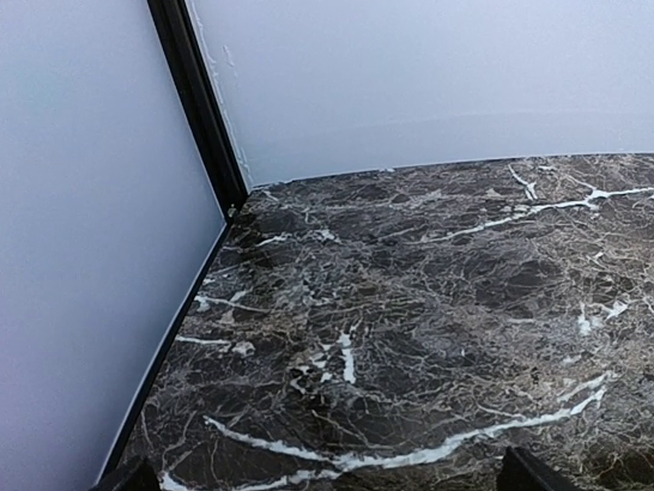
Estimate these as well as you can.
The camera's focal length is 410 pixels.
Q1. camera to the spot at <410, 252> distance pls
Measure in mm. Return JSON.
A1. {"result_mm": 310}

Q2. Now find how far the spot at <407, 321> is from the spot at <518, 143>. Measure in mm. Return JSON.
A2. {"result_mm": 289}

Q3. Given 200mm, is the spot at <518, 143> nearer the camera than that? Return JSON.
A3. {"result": false}

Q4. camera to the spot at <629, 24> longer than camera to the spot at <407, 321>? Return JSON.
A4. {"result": true}

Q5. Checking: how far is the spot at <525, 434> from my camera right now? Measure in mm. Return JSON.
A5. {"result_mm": 172}

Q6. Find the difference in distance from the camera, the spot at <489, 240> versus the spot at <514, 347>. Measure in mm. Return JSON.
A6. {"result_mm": 84}

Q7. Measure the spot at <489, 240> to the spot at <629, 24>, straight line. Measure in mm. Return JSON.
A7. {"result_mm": 316}

